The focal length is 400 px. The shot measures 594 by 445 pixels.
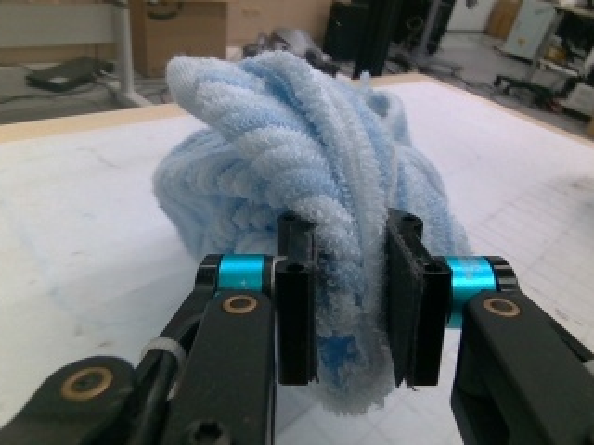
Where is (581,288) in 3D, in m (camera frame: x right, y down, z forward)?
(0.195, 0.045, 0.270)

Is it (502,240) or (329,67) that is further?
(329,67)

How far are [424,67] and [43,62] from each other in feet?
9.049

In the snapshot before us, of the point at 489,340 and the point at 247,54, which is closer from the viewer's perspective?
the point at 489,340

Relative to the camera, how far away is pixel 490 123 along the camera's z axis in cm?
52.8

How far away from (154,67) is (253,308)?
245.3 centimetres

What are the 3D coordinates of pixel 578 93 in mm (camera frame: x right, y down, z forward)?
(2209, -1013, 3087)

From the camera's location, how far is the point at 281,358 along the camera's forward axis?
0.082 m

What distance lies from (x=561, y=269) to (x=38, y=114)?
1949mm

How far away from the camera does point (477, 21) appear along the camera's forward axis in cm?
449.0

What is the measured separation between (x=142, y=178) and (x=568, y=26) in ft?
14.427

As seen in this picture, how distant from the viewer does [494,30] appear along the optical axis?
4.516 m

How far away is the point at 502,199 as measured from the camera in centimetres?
35.6

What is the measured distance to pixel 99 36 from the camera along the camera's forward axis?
5.499 feet

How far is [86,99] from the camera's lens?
6.174ft

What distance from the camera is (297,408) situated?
170 mm

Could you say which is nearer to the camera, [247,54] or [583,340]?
[583,340]
